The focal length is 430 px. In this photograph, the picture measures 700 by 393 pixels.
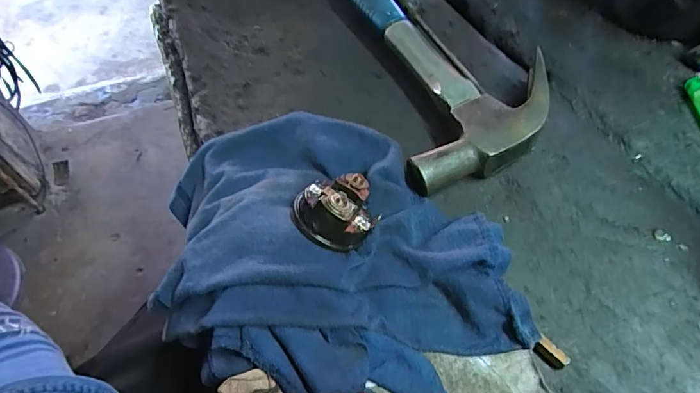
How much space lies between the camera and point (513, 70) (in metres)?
0.354

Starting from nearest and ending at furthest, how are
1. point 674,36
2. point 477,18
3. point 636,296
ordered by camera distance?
point 636,296, point 674,36, point 477,18

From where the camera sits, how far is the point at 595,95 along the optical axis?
33.1 cm

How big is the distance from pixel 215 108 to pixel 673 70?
360mm

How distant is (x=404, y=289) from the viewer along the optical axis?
23.6cm

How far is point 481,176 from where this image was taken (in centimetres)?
29.9

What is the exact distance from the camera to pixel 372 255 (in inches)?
9.57

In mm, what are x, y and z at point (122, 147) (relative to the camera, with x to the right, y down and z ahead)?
(-817, -175, 1509)

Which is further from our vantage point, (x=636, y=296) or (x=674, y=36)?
(x=674, y=36)

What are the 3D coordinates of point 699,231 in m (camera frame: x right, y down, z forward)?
(0.206, 0.021, 0.258)

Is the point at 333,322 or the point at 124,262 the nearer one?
the point at 333,322

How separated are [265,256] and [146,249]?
45.61 inches

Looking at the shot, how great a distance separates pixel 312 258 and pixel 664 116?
0.270 metres

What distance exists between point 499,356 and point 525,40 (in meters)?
0.285

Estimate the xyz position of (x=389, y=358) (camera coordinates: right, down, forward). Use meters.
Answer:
(0.020, 0.082, 0.213)

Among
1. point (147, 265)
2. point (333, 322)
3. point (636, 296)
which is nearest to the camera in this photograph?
point (333, 322)

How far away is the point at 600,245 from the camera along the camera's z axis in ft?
0.849

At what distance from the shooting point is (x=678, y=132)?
30.0cm

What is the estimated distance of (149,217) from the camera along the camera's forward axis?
1309 millimetres

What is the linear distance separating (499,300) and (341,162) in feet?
0.442

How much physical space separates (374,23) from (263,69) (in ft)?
0.349

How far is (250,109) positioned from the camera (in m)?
0.353

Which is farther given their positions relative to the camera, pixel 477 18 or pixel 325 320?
pixel 477 18
